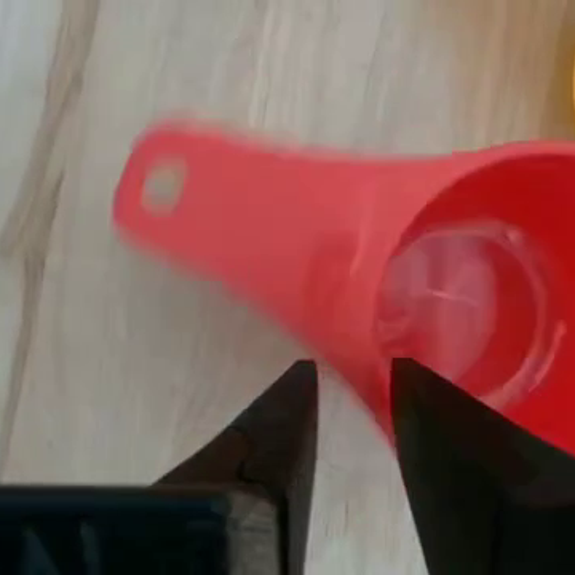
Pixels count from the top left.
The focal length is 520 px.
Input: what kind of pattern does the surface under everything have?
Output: It has a pale wood-grain pattern with a darker brown streak on the left.
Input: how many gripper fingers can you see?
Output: Two dark gripper fingers are visible.
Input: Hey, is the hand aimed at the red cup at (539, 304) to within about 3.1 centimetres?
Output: no
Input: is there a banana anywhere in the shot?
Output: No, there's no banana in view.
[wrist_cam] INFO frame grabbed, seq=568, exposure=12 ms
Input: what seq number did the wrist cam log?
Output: 568
